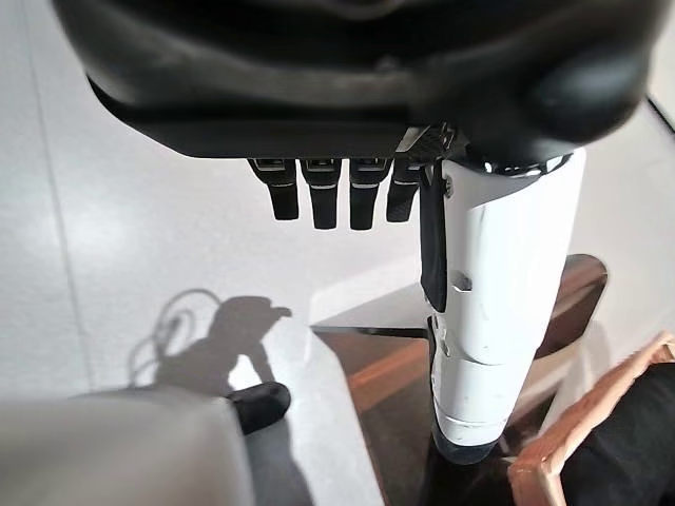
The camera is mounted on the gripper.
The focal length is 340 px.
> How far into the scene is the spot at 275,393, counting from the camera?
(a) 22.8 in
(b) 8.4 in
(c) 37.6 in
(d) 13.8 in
a
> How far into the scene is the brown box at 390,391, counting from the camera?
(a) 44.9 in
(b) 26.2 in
b
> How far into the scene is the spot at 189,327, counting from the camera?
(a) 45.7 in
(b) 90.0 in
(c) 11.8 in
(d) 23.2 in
d
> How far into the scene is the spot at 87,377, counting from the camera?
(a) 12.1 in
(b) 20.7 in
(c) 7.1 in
b
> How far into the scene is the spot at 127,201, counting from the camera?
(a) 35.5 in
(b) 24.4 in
b
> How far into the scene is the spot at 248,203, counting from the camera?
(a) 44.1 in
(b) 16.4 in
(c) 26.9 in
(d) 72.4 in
c
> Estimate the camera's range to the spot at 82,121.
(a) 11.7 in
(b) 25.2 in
b
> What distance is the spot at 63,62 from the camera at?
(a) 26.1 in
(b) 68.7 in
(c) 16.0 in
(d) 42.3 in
a
